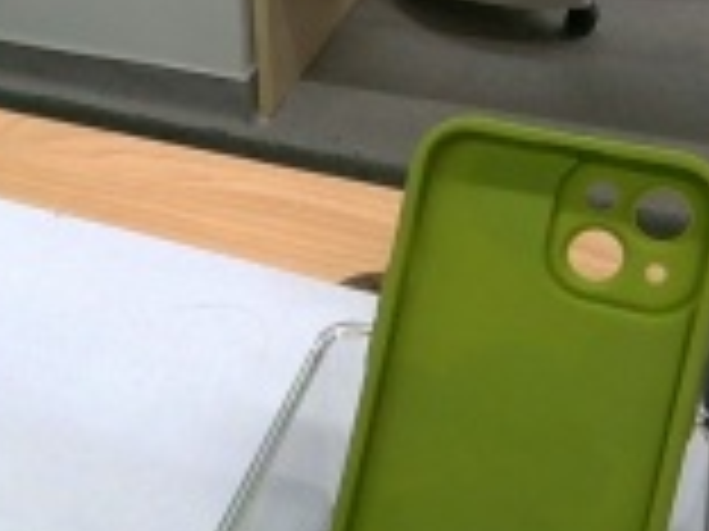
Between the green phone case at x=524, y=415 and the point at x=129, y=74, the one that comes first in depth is the green phone case at x=524, y=415.
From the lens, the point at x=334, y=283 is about 0.403m away.
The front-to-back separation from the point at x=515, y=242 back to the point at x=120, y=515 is 0.049m.
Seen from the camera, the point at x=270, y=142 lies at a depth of 1.611m.
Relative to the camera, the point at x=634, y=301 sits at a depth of 0.260m.
